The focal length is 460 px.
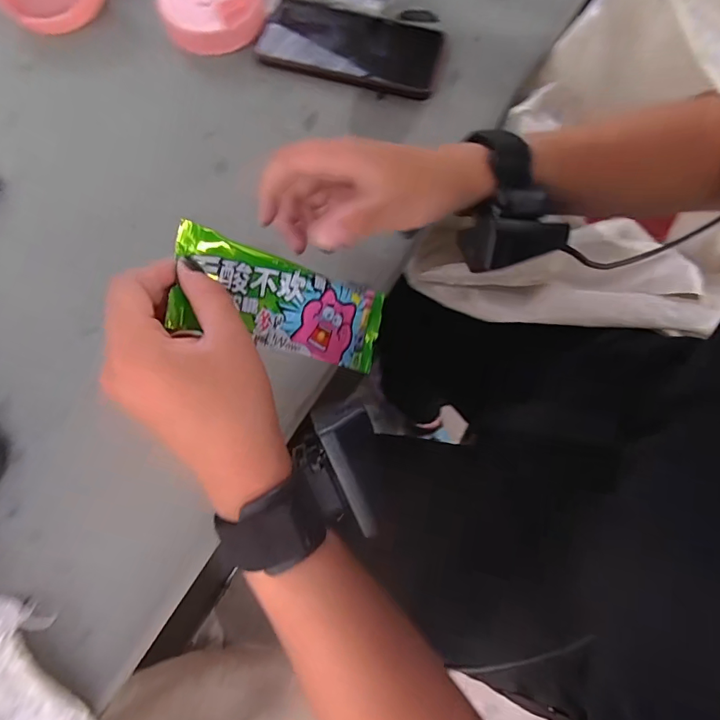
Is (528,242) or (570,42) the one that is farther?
(570,42)

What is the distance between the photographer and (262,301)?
10.55 inches

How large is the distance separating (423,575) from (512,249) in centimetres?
24.8

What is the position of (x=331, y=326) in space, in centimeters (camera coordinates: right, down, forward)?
(-1.9, -2.2, 30.0)

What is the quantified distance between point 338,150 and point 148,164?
25.4 cm

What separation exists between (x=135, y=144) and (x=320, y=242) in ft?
0.91

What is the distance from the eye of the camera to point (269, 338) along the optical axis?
27.8 cm

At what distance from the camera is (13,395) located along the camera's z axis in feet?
1.04

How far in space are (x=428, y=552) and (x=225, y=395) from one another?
222 mm

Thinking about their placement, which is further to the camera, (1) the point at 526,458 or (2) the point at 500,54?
(2) the point at 500,54

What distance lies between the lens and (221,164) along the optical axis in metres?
0.42

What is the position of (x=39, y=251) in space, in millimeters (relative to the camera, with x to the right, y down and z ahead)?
(-268, -91, 374)

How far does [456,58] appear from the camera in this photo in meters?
0.41

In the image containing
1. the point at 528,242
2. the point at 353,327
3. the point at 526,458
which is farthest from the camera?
the point at 526,458

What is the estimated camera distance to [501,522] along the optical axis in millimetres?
336

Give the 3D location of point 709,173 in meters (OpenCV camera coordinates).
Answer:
(0.232, -0.125, 0.306)

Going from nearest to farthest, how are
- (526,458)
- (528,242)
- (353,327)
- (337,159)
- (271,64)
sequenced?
(337,159) → (528,242) → (353,327) → (526,458) → (271,64)

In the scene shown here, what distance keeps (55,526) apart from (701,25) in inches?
23.61

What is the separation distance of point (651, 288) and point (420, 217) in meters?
0.27

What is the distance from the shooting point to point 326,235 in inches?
9.90

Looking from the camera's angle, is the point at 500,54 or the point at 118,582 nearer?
the point at 118,582

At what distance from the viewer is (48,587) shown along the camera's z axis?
0.29m

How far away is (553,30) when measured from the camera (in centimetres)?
43.5
